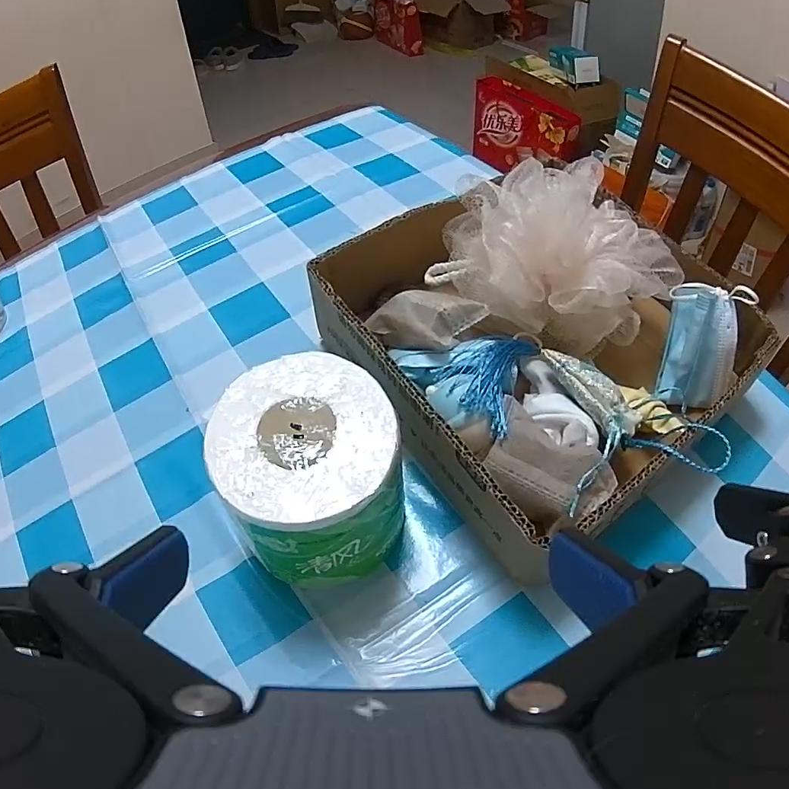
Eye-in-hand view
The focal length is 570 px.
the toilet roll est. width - 94 millimetres
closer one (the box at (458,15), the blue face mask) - The blue face mask
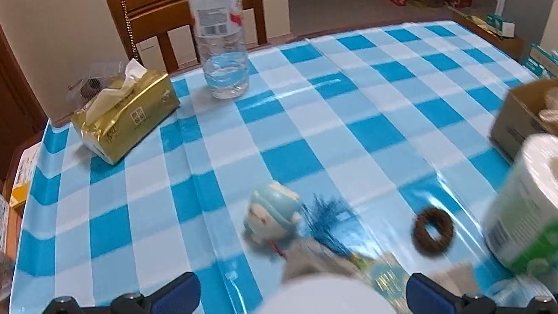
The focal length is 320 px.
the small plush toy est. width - 46 millimetres
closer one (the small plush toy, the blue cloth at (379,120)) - The small plush toy
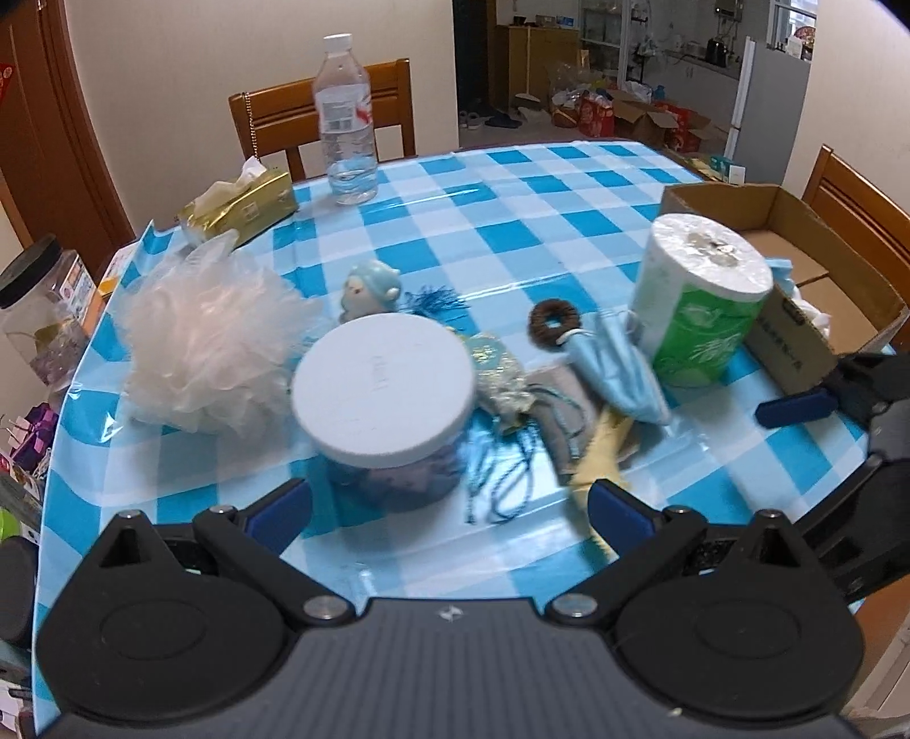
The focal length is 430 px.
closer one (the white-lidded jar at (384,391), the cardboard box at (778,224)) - The white-lidded jar
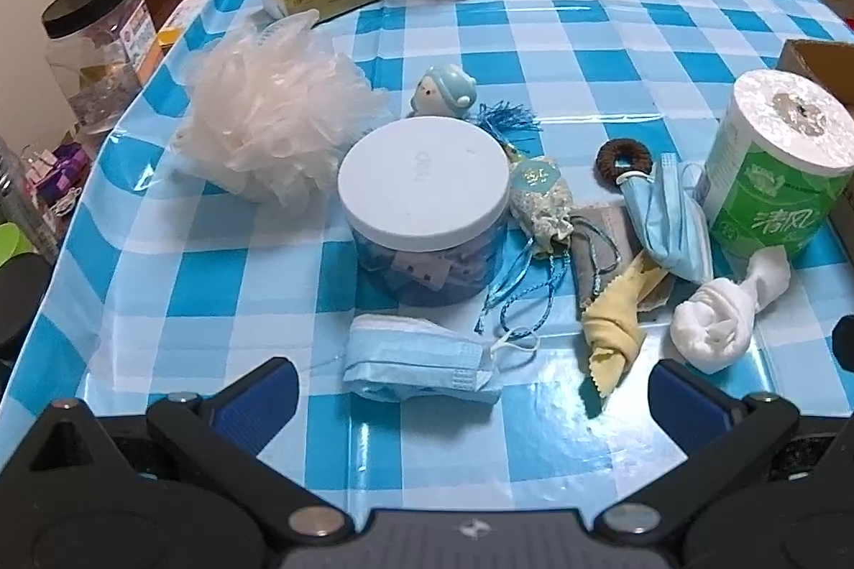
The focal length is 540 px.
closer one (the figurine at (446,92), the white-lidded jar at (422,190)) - The white-lidded jar
